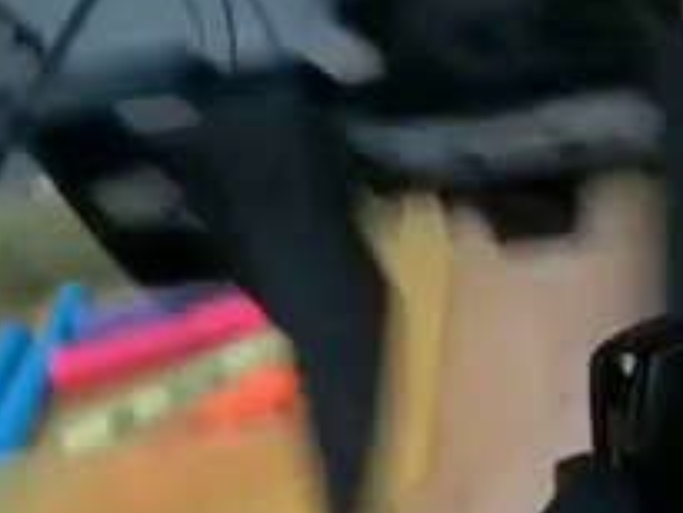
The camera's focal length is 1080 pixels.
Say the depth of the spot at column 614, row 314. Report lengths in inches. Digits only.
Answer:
18.2
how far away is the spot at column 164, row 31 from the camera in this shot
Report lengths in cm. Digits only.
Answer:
292.3
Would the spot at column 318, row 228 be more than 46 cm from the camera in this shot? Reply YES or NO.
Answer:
NO
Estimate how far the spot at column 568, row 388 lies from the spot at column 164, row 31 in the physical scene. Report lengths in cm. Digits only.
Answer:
261.0
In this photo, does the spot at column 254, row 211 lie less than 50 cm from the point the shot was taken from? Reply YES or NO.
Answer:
YES
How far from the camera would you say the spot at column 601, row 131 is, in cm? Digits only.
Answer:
19.7
